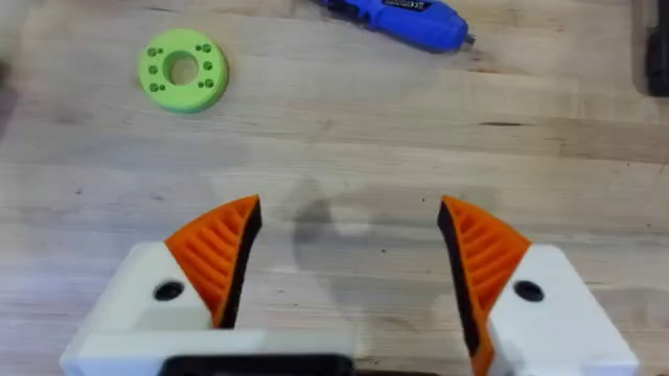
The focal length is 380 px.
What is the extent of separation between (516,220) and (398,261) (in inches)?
5.62

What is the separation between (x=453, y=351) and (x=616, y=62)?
385 millimetres

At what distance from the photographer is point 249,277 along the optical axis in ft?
1.38

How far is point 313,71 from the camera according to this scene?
0.43 meters

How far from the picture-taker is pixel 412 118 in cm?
43.5

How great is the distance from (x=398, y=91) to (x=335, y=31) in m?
0.10

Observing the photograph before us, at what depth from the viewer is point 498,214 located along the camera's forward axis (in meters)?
0.43

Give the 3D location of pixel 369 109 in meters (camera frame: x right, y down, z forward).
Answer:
(0.035, -0.084, 0.434)

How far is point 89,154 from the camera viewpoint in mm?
421

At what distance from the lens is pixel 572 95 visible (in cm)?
44.3

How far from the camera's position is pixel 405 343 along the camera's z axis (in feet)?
1.39

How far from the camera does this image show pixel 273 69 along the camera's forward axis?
433 millimetres

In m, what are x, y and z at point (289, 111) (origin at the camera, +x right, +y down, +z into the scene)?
(-0.056, -0.081, 0.431)

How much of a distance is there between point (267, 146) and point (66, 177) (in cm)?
22.2

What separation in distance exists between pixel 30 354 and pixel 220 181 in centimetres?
27.2

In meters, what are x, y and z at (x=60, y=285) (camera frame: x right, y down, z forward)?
(-0.302, 0.112, 0.413)

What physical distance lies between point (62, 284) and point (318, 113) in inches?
13.20

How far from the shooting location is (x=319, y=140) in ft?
1.41
